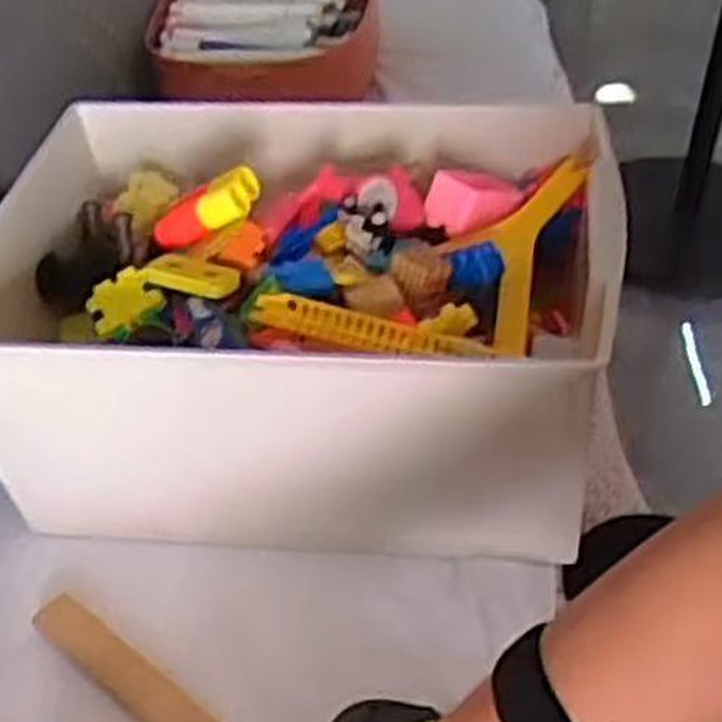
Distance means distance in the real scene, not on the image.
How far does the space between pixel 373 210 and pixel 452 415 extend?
0.20 meters

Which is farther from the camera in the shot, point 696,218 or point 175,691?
point 696,218

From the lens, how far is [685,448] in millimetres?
1428

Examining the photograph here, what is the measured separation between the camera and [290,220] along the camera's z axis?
757mm

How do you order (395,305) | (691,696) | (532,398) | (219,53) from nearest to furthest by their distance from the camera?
1. (691,696)
2. (532,398)
3. (395,305)
4. (219,53)

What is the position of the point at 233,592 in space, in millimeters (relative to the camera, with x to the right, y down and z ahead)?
(-82, 149, 699)

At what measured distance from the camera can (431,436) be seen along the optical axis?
63.3 centimetres

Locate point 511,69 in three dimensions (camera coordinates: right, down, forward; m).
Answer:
(0.176, -0.341, 1.295)

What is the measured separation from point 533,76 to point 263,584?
2.657 feet

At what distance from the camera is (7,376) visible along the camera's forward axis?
640 millimetres

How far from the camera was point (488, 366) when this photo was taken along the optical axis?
58.6 cm

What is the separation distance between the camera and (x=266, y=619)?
0.68 m

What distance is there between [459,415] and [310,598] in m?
0.17

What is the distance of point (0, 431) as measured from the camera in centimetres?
67.9

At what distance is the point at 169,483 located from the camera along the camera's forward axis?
2.291 ft

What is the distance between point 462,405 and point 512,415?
29 millimetres

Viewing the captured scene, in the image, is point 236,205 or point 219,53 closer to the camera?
point 236,205

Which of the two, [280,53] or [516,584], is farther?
[280,53]

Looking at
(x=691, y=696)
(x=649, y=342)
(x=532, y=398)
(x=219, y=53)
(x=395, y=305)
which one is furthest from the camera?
(x=649, y=342)

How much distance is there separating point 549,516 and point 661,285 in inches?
37.76

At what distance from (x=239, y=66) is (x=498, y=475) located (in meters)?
0.60

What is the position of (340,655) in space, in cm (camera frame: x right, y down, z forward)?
(-1.2, 18.0, 66.1)

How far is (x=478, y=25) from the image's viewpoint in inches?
51.45
